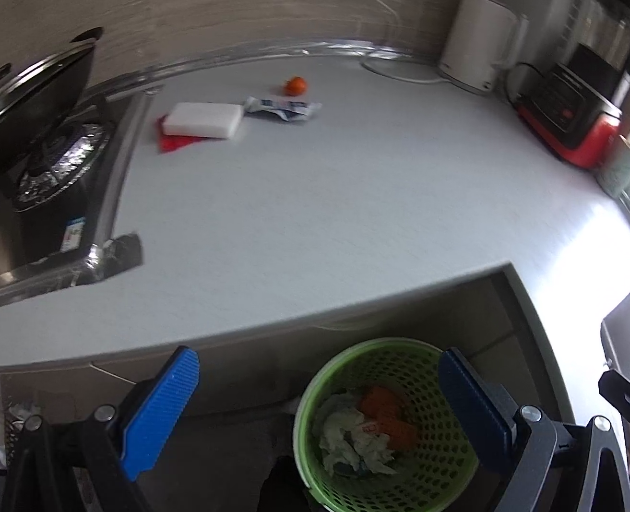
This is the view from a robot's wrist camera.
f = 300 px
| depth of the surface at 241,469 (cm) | 76 |
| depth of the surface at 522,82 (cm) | 49 |
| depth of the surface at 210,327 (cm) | 22 |
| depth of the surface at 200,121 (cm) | 34 |
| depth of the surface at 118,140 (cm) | 35 |
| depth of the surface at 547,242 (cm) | 30 |
